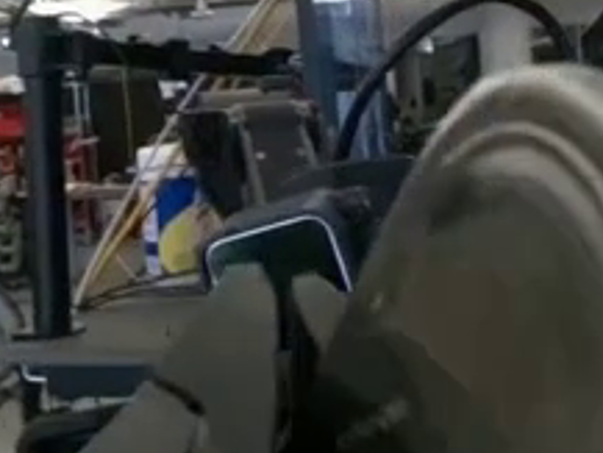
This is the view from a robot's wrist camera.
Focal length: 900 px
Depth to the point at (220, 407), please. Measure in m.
0.073
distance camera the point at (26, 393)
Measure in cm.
109.8
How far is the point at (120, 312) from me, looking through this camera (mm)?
1175
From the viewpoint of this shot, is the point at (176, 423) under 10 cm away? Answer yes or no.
yes
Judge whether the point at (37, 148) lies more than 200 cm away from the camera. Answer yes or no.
no
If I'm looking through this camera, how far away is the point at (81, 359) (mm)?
1019
